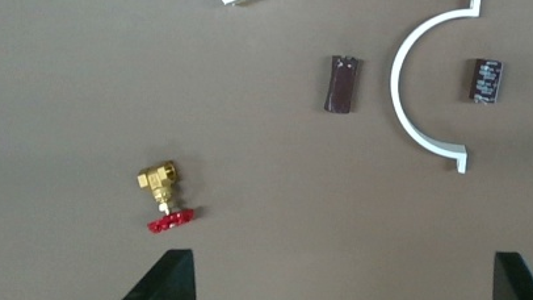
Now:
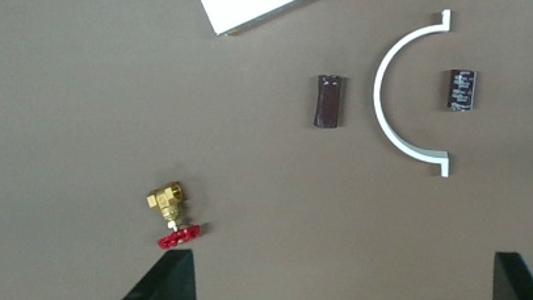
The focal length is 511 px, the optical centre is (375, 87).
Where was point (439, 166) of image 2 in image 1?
[455, 161]
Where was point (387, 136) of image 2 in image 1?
[403, 125]
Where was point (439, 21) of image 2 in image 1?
[467, 5]
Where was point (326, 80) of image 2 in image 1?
[340, 62]
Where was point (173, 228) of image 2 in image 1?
[165, 211]
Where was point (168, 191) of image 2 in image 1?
[161, 171]
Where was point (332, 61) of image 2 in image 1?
[348, 41]
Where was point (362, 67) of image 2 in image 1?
[381, 50]
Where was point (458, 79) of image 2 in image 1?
[484, 70]
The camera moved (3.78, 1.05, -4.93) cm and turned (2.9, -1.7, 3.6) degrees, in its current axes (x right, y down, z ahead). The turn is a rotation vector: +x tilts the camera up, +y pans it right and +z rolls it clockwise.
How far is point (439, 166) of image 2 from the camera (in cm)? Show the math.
Same point in image 1: (455, 161)
Lens distortion: small
Corrected for the turn = (455, 161) rotated by (-2.9, 1.7, -3.6) degrees = (477, 182)
Parallax in x = 477 - 439 = 38 px
Pixels from centre = 477 - 375 = 102 px
Depth = (focal length * move right - pixels from centre * move ahead) / parallax = (511 * 3.78 - 102 * (-4.93)) / 38 = (1931.58 - (-502.86)) / 38 = 2434.44 / 38 = 64.1 cm
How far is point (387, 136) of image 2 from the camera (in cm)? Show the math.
Same point in image 1: (403, 125)
Lens distortion: small
Corrected for the turn = (403, 125) rotated by (-2.9, 1.7, -3.6) degrees = (422, 149)
Parallax in x = 422 - 387 = 35 px
Pixels from centre = 422 - 375 = 47 px
Depth = (focal length * move right - pixels from centre * move ahead) / parallax = (511 * 3.78 - 47 * (-4.93)) / 35 = (1931.58 - (-231.71)) / 35 = 2163.29 / 35 = 61.8 cm
